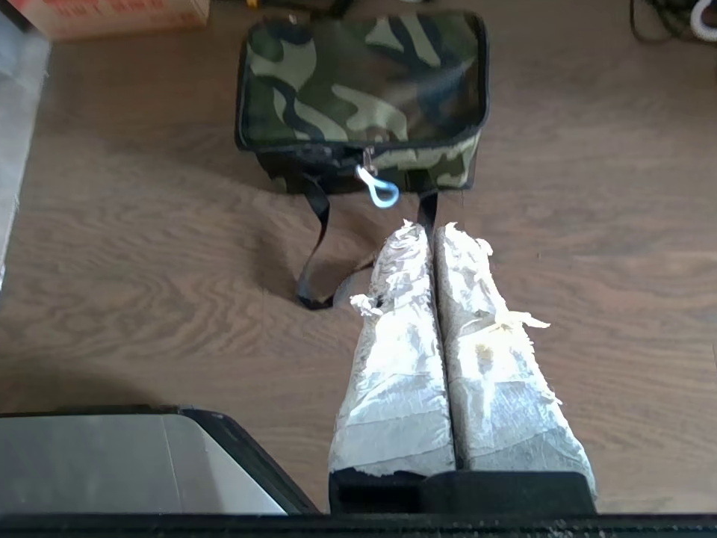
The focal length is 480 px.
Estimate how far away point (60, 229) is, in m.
0.775
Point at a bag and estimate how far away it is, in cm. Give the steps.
Location: (364, 93)
Opposite edges: (260, 165), (476, 153)
Span in pixels = sqrt((476 - 260)^2 + (165 - 153)^2) = 216 px
Real span ≈ 27.9 cm
Depth = focal length * real span / span in pixels = 480 * 27.9 / 216 = 62.0 cm
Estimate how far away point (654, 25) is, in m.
0.763
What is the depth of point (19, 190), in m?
0.804
